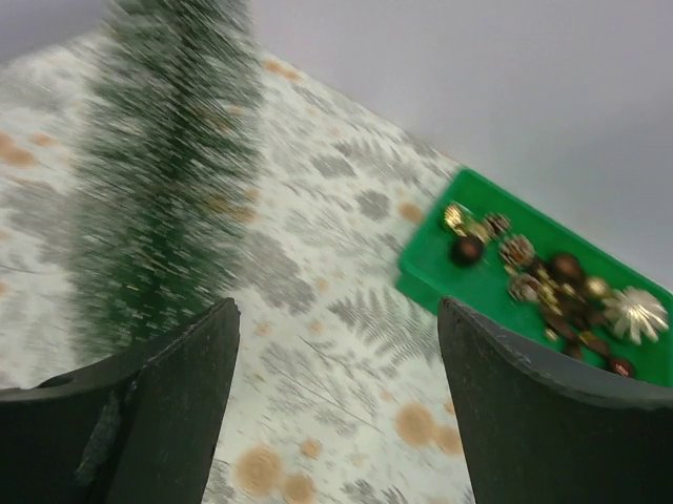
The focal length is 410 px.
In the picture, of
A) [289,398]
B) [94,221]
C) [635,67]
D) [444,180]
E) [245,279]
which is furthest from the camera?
[444,180]

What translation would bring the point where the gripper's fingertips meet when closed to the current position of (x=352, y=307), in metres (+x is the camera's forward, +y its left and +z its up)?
(0.362, -0.017, -0.043)

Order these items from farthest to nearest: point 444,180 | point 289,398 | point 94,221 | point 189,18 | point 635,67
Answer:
point 444,180, point 635,67, point 289,398, point 94,221, point 189,18

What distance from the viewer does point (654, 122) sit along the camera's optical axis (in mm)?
561

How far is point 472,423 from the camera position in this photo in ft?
0.370

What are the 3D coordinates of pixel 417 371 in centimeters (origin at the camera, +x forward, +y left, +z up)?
(48.6, -9.1, -13.6)

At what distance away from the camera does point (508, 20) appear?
22.29 inches

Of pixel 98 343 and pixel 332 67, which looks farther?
pixel 332 67

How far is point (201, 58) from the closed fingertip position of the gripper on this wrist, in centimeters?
15.6

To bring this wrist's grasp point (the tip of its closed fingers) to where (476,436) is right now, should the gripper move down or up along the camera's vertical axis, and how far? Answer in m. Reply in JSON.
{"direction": "down", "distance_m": 0.029}

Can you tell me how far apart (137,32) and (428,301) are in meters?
0.418

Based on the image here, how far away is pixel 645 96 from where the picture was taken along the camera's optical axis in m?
0.547

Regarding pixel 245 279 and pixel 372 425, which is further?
pixel 245 279

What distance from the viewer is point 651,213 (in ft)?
2.100

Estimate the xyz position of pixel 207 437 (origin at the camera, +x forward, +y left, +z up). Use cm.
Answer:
(11.5, 3.7, -5.1)

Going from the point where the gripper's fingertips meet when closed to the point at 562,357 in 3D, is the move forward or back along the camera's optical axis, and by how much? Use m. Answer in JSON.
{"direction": "back", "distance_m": 0.058}

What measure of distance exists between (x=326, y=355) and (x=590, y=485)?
0.414m

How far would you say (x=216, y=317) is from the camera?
0.405ft

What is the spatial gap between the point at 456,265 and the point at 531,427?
534 mm

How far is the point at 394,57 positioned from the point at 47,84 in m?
0.525

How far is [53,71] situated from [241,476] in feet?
2.052

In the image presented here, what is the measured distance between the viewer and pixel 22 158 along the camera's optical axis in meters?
0.506

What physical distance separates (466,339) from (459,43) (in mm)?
623

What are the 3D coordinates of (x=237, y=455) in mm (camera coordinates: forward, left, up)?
(385, 98, -187)

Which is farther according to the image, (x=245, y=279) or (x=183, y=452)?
(x=245, y=279)

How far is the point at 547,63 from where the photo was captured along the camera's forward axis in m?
0.578

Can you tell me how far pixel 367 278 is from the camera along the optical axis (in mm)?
542
